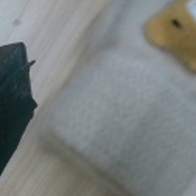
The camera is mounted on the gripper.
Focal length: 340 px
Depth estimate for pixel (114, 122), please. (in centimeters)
15.9 cm.
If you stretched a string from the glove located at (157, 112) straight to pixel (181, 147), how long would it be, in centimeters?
2.0 cm.
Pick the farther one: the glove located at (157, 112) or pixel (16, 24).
Pixel (16, 24).
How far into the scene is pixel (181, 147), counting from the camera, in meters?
0.160 m.
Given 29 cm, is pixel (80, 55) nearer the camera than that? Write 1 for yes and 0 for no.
1
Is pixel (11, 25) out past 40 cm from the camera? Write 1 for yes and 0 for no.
0
